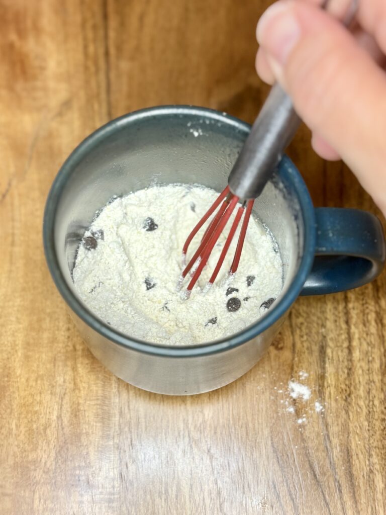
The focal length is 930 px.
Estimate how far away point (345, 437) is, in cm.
35.3
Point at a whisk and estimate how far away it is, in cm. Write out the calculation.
Location: (244, 184)
Opposite edges: (187, 295), (287, 96)
Span in the image = sqrt((287 - 187)**2 + (295 - 96)**2) = 223 px
Real span ~ 7.3 cm
Distance = focal length * real span / span in the image = 930 * 7.3 / 223 = 30.4 cm
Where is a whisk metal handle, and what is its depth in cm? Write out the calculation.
Location: (264, 145)
Opposite edges: (240, 197), (286, 94)
Span in the image = sqrt((286 - 240)**2 + (197 - 94)**2) = 113 px
Real span ~ 3.6 cm
Distance = focal length * real span / span in the image = 930 * 3.6 / 113 = 29.6 cm
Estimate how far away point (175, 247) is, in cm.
36.0
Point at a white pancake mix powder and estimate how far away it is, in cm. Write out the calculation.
Location: (155, 269)
Opposite edges: (79, 249), (280, 291)
Span in the image = sqrt((280 - 79)**2 + (291 - 249)**2) = 205 px
Real span ~ 7.7 cm
Distance = focal length * real span / span in the image = 930 * 7.7 / 205 = 34.9 cm
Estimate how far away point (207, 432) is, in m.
0.351
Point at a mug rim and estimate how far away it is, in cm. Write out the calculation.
Location: (164, 348)
Opposite edges: (51, 187), (300, 290)
Span in the image = sqrt((300 - 51)**2 + (290 - 187)**2) = 269 px
Real span ~ 8.6 cm
Distance = focal length * real span / span in the image = 930 * 8.6 / 269 = 29.7 cm
